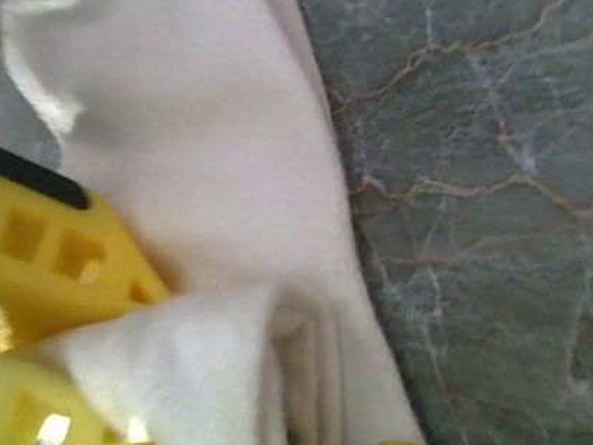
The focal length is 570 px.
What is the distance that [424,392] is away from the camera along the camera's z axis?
0.305ft

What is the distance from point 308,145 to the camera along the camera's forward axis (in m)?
0.099

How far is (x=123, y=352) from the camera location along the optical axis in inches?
3.69

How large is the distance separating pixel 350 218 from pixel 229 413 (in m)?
0.039

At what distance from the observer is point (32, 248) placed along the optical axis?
0.107 metres

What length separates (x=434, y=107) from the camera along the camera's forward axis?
0.280ft

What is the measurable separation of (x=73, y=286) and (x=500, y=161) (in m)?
0.078

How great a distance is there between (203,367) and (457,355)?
0.039m

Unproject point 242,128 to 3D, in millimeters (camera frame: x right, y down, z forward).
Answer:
(-10, -18, 107)

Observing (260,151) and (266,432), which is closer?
(266,432)

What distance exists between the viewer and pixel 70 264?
0.111 meters

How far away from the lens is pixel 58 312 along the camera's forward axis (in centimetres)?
10.5

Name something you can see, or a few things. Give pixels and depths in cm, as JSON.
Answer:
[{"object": "white sock", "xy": [219, 392], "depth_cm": 8.2}]

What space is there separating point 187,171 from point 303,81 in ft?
0.110

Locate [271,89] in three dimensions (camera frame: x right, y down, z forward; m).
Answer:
(-0.004, -0.023, 0.101)

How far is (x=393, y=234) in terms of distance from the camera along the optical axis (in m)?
0.093

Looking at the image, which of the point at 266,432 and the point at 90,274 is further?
the point at 90,274

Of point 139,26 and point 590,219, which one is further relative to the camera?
point 139,26
